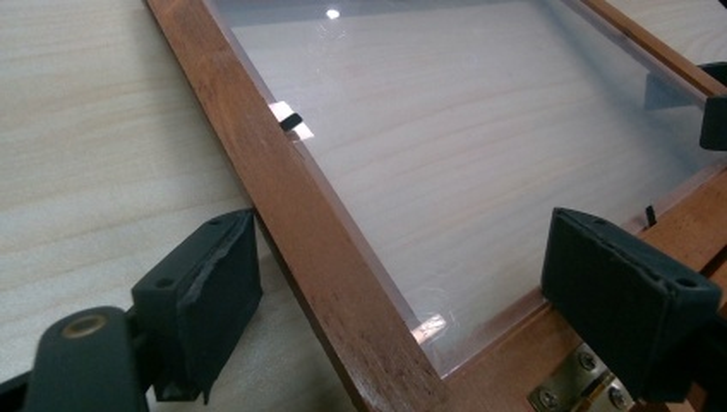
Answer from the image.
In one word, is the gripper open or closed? Open
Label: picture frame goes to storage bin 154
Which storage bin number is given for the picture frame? Bin 154
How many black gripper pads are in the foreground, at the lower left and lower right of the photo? Two
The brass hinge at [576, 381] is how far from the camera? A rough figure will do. It's roughly 81 mm from the lens.
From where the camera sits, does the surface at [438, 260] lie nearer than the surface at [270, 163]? nope
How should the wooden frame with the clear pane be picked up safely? Grip it gently by its wooden edge and avoid pressing on the clear pane.
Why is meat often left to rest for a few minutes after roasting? Resting helps the meat hold on to its juices when it is sliced.
